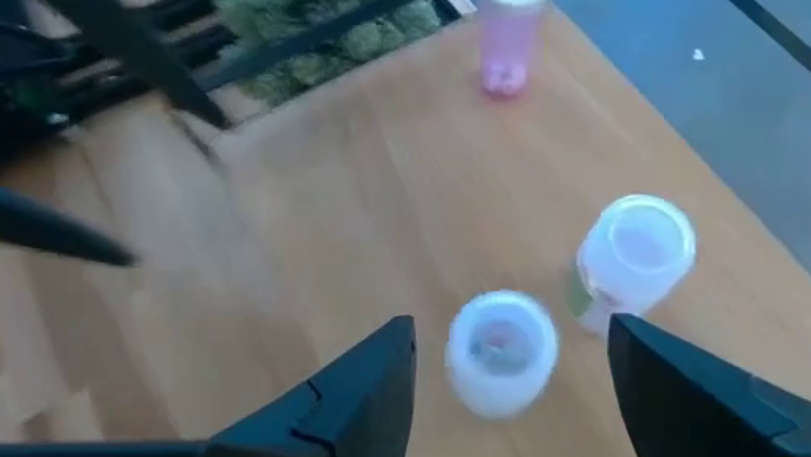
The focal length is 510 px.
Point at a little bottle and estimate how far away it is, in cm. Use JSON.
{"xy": [639, 247], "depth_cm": 15.9}
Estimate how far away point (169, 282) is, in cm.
36.4
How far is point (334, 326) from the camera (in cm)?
20.5
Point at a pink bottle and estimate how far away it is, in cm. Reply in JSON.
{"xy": [516, 11], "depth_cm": 20.7}
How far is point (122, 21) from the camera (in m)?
0.129
